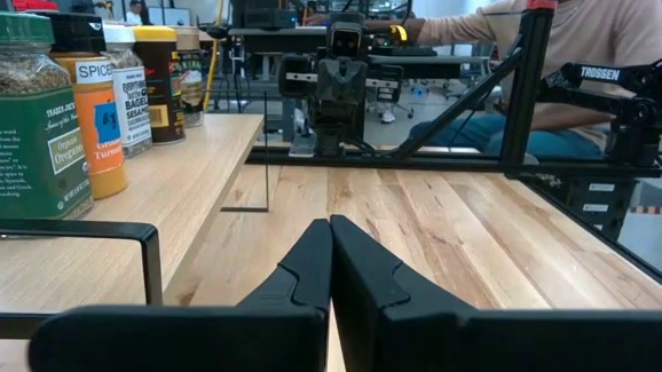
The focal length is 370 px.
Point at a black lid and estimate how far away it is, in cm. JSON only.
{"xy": [78, 28], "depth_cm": 20.6}
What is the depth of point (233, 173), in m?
0.301
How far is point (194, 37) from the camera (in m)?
0.412
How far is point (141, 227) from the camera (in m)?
0.135
